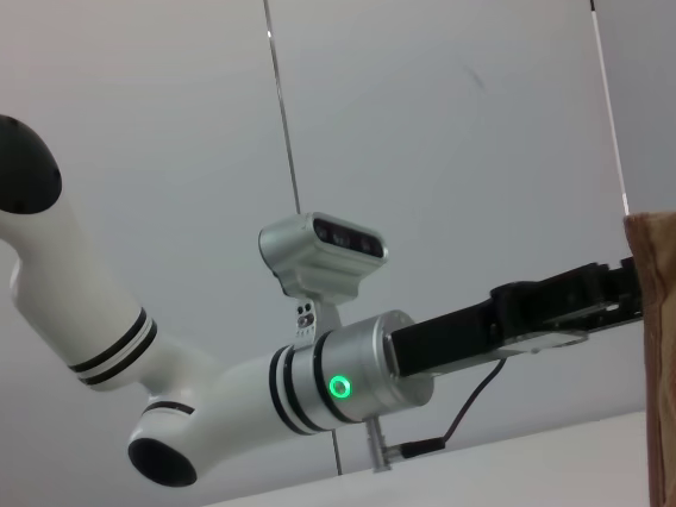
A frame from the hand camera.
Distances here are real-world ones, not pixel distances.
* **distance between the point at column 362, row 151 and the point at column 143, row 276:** 0.286 m
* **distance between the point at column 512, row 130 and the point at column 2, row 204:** 0.605 m
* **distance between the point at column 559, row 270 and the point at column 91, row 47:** 0.595 m
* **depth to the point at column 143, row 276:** 0.798 m
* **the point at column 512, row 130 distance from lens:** 0.863 m
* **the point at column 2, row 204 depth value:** 0.430 m
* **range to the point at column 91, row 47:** 0.797 m
